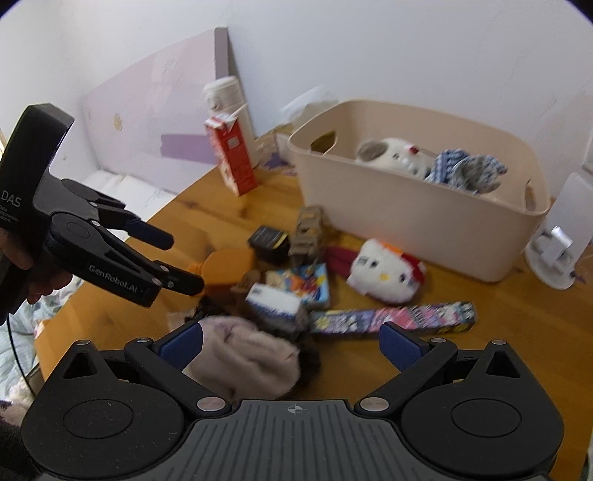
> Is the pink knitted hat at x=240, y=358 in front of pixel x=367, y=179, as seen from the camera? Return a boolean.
True
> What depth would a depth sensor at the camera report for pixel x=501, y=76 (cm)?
From where the picture was taken, pixel x=501, y=76 is about 25.2 cm away.
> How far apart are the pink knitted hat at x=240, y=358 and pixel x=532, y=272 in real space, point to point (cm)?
From the pink knitted hat at x=240, y=358 to pixel x=532, y=272 it is 30.1 cm.
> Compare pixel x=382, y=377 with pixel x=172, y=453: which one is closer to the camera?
When pixel x=382, y=377 and pixel x=172, y=453 are compared by distance to the camera, the closer is pixel x=172, y=453.
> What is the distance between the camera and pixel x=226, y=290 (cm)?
In camera coordinates, pixel x=226, y=290 has a depth of 23.8 cm.
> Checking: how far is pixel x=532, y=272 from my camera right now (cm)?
The camera sees pixel x=532, y=272 at a depth of 22.2 cm.
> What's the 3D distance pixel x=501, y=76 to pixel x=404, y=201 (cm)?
The straight-line distance between pixel x=501, y=76 and pixel x=404, y=201 is 30.6 cm.
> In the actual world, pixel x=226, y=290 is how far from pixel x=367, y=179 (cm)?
From pixel x=226, y=290 to pixel x=367, y=179 it is 15.4 cm.
